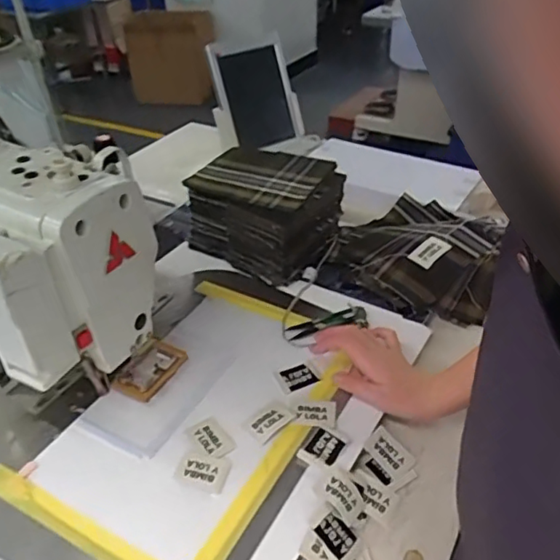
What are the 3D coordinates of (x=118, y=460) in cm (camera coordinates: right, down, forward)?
(-15.8, 17.6, 56.1)

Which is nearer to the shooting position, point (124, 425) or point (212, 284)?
point (124, 425)

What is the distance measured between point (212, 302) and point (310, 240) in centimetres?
16.0

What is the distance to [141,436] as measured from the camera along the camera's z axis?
0.582 m

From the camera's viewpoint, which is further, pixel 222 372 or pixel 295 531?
pixel 222 372

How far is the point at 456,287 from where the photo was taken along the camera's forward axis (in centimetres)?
75.1

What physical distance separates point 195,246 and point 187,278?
0.233 feet

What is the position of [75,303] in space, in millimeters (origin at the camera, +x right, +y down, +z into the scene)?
(-173, 20, 487)

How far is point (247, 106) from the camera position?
1063mm

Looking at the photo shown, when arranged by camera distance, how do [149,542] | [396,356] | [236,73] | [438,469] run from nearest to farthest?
[149,542] < [438,469] < [396,356] < [236,73]

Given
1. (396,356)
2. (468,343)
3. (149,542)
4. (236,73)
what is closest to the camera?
(149,542)

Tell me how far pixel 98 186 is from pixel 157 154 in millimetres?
745

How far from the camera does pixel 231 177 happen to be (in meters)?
0.797

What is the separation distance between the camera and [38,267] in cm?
43.3

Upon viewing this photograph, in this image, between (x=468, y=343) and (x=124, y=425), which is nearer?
(x=124, y=425)

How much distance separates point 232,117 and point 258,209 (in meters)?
0.365

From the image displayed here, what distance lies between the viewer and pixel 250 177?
79.0 cm

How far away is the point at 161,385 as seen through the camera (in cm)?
62.5

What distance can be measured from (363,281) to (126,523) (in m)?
0.428

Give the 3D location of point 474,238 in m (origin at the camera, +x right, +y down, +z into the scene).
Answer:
(0.265, -0.056, 0.783)

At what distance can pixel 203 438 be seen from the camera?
0.581 metres

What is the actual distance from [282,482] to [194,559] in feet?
0.345

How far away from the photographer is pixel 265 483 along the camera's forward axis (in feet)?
1.777
